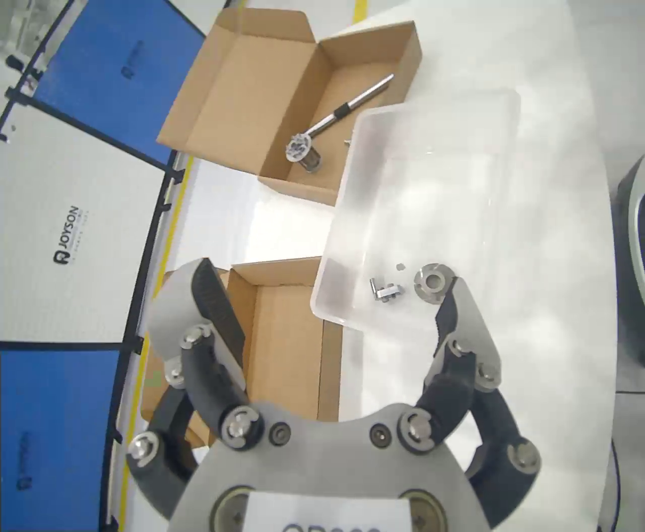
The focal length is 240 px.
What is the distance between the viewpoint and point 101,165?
5.169 ft

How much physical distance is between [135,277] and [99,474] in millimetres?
1457

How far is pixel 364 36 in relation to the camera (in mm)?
419

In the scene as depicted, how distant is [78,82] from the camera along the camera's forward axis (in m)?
1.415

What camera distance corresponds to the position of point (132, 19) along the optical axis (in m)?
1.615

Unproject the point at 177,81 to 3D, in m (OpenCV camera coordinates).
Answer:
(-1.197, -1.567, 1.950)

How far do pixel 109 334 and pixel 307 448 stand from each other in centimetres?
222.0

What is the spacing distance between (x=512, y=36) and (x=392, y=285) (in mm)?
422

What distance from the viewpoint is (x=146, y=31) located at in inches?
67.14

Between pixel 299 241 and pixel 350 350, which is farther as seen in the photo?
pixel 299 241

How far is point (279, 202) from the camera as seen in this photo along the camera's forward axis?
1.643ft

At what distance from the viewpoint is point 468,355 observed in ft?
0.258

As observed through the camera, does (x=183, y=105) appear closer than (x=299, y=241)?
No

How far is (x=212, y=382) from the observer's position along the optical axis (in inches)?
2.73

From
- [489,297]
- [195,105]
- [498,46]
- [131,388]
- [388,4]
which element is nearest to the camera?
[489,297]

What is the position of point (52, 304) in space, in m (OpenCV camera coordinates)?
(-1.642, 0.241, 1.381)

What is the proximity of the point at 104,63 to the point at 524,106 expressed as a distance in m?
2.468

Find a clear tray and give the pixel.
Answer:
(429,176)
